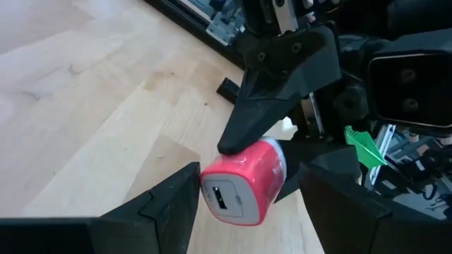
distance left right from fingers to the pink charger?
0.004 meters to the left
